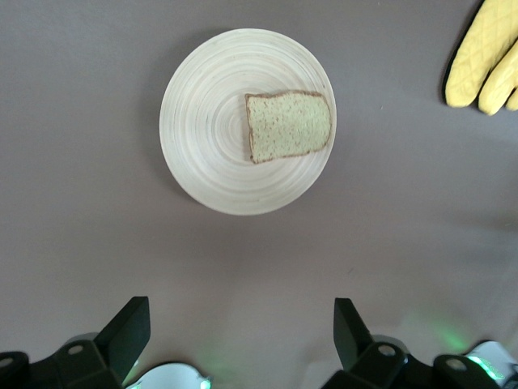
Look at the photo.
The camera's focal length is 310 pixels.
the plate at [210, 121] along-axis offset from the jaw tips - 0.373 meters.
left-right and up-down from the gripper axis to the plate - 0.075 meters left, 0.157 meters up.
